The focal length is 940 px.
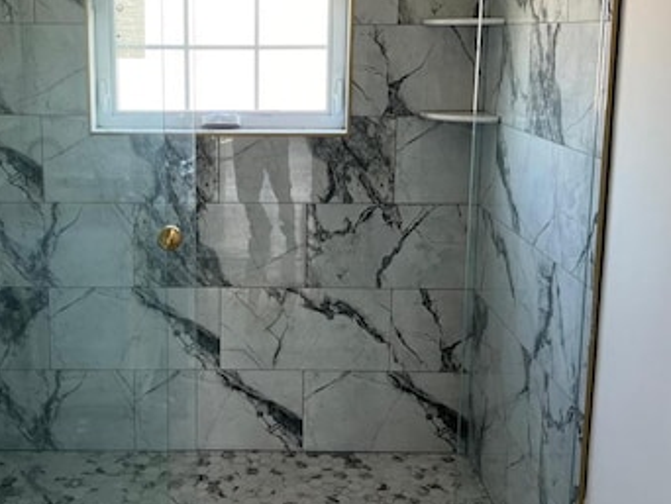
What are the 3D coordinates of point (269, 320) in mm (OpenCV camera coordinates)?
(-250, 258, 3556)

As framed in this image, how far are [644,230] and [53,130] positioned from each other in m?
1.74

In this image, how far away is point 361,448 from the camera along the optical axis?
3694 millimetres

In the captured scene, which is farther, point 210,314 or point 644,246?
point 210,314

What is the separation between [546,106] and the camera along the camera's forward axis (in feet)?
8.90

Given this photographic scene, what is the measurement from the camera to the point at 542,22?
8.92ft

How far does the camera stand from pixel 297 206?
3.47 metres

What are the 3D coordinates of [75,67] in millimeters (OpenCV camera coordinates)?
(-798, -567, 2808)

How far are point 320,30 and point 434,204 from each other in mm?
768

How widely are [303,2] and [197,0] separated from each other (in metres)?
0.39

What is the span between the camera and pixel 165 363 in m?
3.08

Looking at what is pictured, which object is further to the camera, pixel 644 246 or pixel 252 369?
pixel 252 369

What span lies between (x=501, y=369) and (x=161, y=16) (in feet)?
5.08

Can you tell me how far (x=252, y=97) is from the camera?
348 cm

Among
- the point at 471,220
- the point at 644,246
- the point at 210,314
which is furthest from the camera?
the point at 210,314

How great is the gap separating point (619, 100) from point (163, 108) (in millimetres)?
1306

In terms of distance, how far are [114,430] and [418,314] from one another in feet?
4.03

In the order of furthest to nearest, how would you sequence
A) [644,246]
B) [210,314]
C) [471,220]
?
1. [210,314]
2. [471,220]
3. [644,246]

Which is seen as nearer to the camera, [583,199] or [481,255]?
[583,199]

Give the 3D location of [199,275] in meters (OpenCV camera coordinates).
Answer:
(-0.51, 0.09, 3.49)

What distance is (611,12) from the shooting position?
224 cm

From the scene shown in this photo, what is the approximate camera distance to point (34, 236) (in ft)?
9.72

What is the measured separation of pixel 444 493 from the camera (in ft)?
11.1
